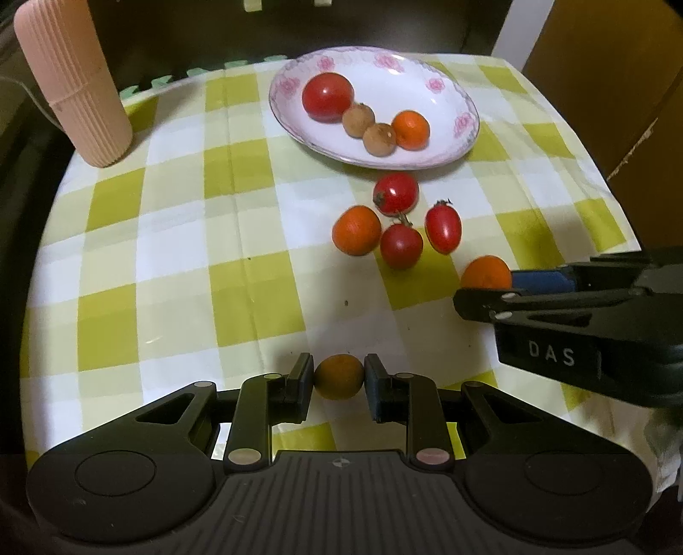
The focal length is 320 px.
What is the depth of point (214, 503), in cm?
4.4
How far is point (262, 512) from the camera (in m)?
0.044
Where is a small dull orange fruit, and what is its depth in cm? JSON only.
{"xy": [339, 376], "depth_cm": 14.0}
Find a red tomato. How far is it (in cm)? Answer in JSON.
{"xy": [327, 96], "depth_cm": 22.0}
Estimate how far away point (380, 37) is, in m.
0.291
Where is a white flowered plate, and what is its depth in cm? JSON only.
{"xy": [427, 81], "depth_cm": 26.5}
